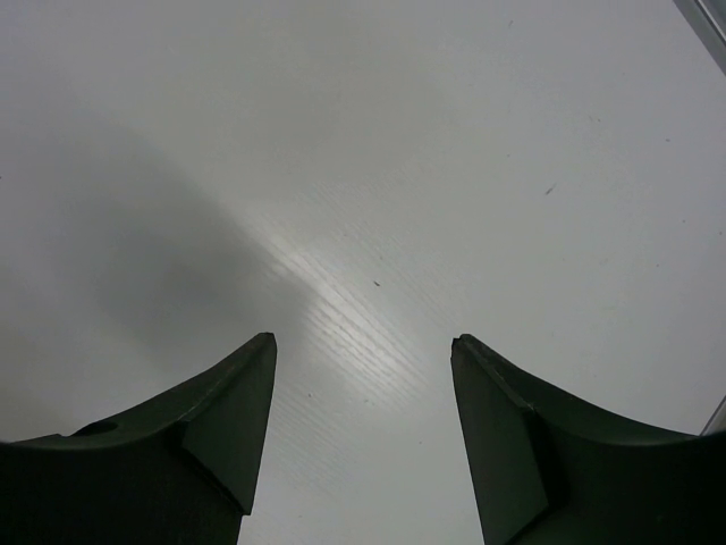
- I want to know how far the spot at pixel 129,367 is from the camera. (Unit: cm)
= 27.8
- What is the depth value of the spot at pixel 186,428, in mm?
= 75
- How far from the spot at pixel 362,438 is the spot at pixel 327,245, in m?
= 0.140
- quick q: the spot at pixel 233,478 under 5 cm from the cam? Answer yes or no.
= no
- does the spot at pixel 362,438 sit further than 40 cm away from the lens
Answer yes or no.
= no
